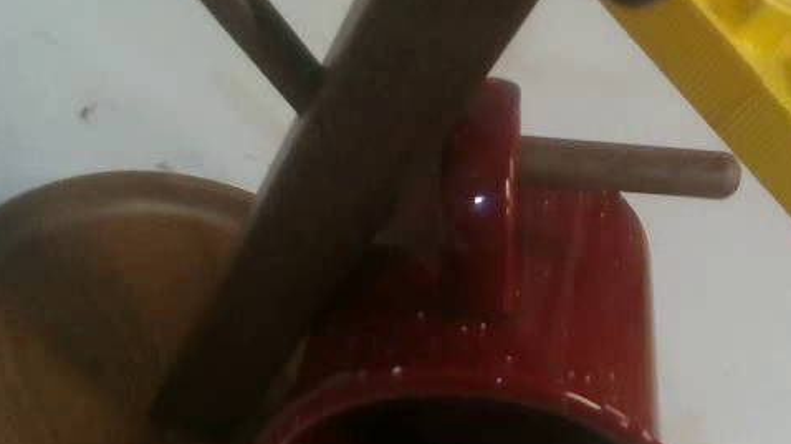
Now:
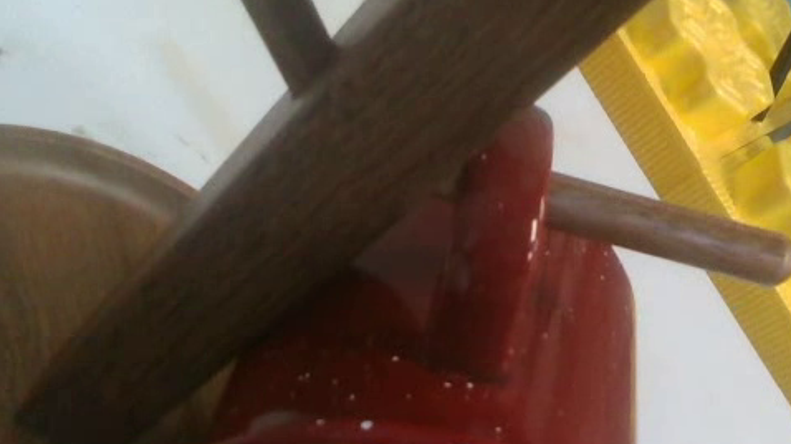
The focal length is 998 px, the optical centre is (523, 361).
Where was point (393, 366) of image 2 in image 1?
[419, 320]
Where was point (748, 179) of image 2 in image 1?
out of view
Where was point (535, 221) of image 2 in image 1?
[507, 181]
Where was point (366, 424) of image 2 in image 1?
[396, 370]
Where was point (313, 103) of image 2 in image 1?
[311, 120]
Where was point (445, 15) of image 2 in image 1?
[392, 33]
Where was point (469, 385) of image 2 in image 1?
[482, 325]
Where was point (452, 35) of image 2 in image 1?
[401, 47]
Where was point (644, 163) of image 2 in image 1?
[704, 86]
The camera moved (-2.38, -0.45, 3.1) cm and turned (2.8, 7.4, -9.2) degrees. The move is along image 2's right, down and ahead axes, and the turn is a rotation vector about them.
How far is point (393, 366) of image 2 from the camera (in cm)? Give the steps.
Match in image 1: (419, 320)
Lens distortion: small
With the camera's turn undone = (419, 320) rotated by (-2.8, -7.4, 9.2) degrees = (291, 341)
Disparity in x = 291 - 393 = -102 px
Pixels from centre = 291 - 523 = -232 px
Depth = (focal length × move right - pixels from centre × move ahead) / disparity = (998 × (-2.38) - (-232) × 3.1) / (-102) = (-2375.24 - (-719.2)) / (-102) = -1656.04 / (-102) = 16.2 cm
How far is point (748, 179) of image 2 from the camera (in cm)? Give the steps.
Match in image 1: out of view, so can't triangulate
Depth ≈ 75.8 cm
